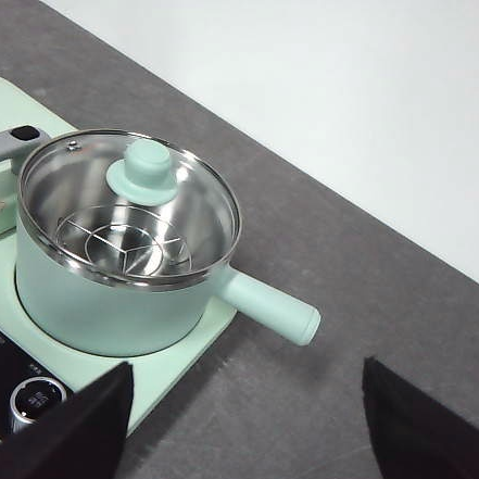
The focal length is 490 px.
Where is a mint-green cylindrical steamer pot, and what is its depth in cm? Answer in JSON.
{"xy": [141, 236], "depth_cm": 40.0}
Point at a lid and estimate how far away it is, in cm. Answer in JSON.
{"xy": [116, 178], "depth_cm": 33.0}
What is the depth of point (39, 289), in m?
0.33
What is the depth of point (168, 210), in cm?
40.0
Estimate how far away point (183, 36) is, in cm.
73.8
